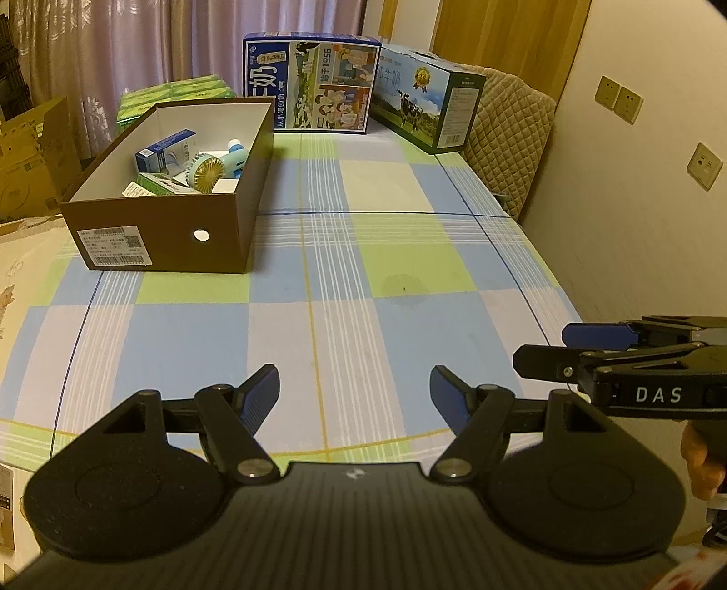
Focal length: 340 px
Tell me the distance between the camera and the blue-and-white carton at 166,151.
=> ~492 mm
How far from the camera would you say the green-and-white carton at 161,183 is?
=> ~438 mm
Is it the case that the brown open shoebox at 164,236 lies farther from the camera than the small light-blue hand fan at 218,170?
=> no
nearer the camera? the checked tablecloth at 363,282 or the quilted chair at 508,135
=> the checked tablecloth
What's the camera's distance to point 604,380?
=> ~108 mm
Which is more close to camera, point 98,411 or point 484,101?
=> point 98,411
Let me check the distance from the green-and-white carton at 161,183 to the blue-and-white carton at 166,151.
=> ~103 mm
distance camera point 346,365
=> ~348 mm
